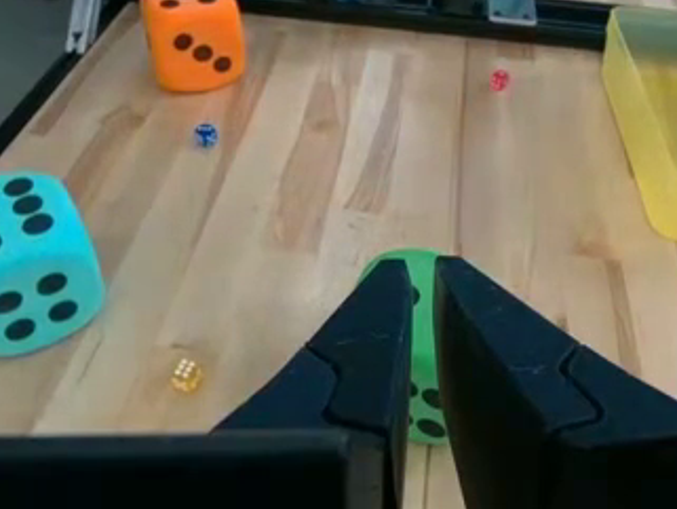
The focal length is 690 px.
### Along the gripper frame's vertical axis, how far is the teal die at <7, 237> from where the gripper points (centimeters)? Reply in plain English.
You'd move 11.0 cm down.

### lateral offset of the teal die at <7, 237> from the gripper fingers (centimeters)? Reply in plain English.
Approximately 21.3 cm left.

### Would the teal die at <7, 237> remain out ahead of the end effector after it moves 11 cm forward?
Yes.

